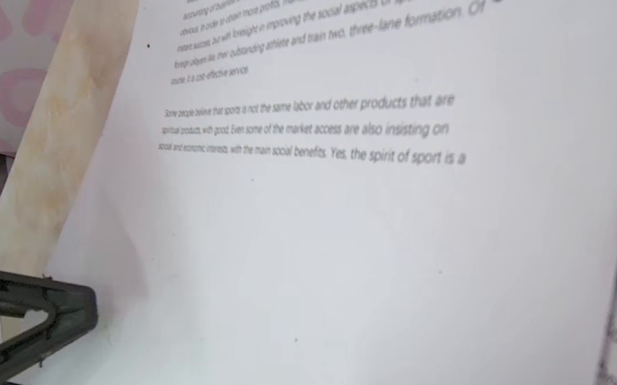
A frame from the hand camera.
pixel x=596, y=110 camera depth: 8.1 centimetres
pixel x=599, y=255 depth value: 7.5 centimetres
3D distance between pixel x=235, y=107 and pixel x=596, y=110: 11.5 centimetres
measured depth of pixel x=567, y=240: 8.0 centimetres
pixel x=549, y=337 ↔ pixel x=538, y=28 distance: 5.7 centimetres
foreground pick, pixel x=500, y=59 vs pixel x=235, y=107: Pixel x=500, y=59
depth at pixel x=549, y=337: 7.8 centimetres
